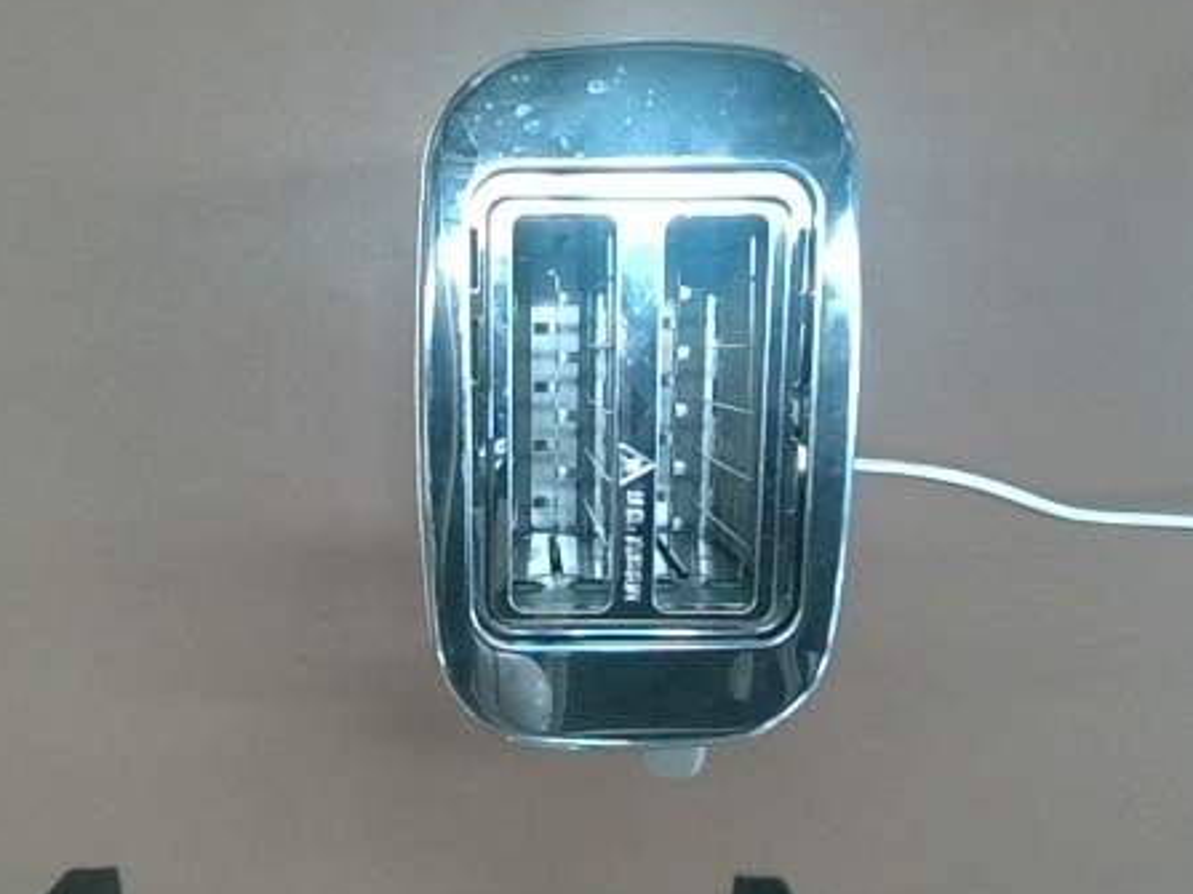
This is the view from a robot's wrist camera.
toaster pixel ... (631, 388)
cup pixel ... cup not found
